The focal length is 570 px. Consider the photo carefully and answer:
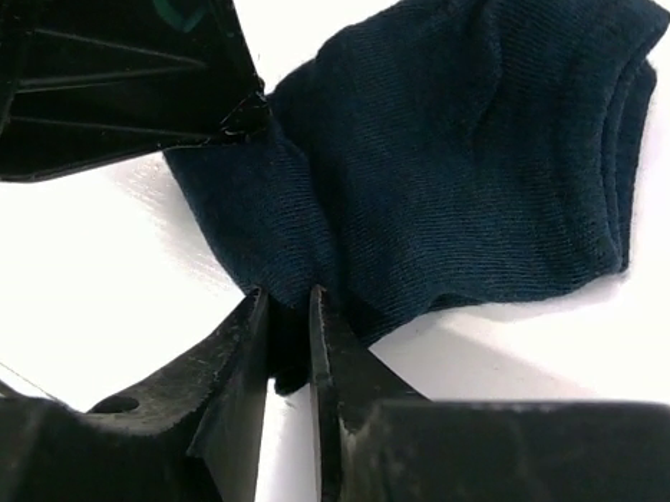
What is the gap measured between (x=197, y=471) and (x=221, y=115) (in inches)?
3.81

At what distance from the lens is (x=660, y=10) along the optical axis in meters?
0.137

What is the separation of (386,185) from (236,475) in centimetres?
8.3

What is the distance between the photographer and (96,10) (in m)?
0.094

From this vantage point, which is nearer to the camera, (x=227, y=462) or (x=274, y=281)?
(x=227, y=462)

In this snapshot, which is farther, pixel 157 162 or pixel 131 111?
pixel 157 162

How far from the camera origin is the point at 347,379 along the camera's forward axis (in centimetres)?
8.9

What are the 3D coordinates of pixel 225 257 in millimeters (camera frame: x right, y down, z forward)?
(-29, 2, 148)

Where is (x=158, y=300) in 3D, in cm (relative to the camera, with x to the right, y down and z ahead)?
(-5.4, 1.5, 17.0)

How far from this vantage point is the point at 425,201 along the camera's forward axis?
144 millimetres

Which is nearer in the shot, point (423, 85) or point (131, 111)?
point (131, 111)

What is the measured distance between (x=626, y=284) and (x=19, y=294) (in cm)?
18.1

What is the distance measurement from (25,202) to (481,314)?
0.496 ft

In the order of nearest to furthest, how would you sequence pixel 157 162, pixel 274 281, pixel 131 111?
pixel 131 111
pixel 274 281
pixel 157 162

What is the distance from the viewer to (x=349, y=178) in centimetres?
14.9

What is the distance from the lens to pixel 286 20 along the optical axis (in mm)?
179

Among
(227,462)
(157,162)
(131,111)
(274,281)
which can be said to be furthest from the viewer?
(157,162)

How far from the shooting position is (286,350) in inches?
5.56

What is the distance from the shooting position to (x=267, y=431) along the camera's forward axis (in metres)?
0.157

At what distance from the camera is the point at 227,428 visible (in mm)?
81

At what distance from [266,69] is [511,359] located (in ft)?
0.370

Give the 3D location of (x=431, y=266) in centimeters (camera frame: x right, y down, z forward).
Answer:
(2.3, 0.4, 13.9)

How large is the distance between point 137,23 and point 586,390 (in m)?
0.133
